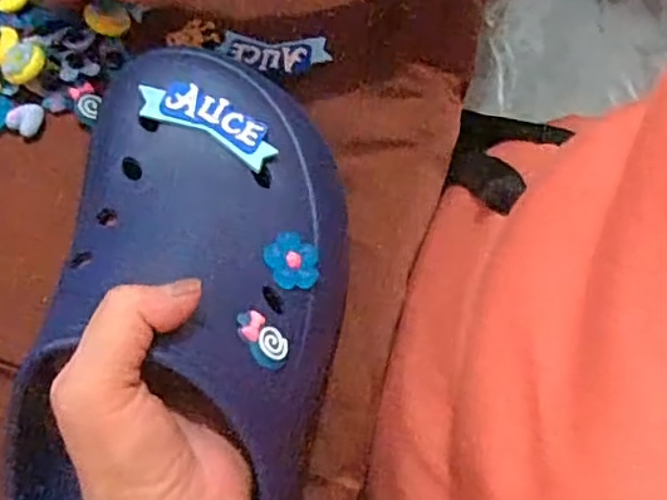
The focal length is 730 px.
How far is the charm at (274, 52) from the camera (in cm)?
39.8
